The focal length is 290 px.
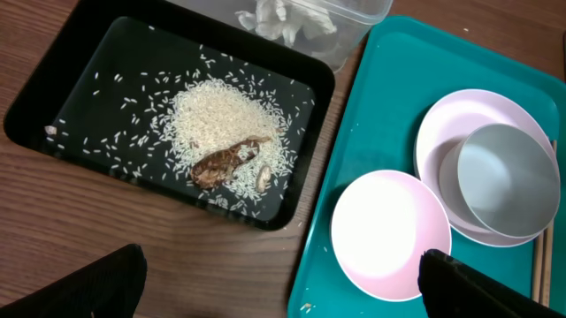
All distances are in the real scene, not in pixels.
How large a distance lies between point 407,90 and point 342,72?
0.280 ft

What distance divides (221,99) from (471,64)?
1.100ft

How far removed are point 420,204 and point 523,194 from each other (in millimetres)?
141

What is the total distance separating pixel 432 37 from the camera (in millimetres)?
374

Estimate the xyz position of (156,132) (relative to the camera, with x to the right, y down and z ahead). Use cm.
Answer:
(-13.3, -2.9, 30.0)

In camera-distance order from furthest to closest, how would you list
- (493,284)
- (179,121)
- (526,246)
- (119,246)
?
(526,246), (179,121), (119,246), (493,284)

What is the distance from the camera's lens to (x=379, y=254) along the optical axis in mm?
302

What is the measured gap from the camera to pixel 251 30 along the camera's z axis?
1.068 feet

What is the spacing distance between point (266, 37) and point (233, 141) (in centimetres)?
12.5

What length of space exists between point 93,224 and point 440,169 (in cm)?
37.0

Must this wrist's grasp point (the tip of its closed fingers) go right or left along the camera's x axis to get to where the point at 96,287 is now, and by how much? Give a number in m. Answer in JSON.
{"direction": "left", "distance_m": 0.046}

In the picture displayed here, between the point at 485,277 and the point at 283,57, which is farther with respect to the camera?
the point at 283,57

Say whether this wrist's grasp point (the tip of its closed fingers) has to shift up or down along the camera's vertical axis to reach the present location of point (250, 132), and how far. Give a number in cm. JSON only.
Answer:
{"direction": "up", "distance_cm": 6.4}

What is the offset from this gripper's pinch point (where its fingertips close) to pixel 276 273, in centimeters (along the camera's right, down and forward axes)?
(-0.7, 8.1, 19.5)

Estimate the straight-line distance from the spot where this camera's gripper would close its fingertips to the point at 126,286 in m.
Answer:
0.05

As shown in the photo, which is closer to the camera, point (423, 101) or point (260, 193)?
point (260, 193)

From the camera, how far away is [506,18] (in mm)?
417

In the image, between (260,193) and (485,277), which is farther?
(260,193)

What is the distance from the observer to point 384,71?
36.1cm

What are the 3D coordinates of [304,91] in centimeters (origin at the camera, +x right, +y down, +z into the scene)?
(2.4, -8.0, 33.6)

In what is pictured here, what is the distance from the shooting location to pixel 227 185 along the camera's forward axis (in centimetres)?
29.9

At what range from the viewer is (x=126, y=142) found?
0.962 ft

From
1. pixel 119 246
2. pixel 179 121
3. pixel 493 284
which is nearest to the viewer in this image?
pixel 493 284

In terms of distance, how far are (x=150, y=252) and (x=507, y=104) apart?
44.2 cm

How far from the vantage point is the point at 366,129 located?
33.9cm

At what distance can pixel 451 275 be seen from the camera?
0.08 metres

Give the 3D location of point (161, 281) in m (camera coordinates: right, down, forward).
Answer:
(-0.118, 0.116, 0.273)
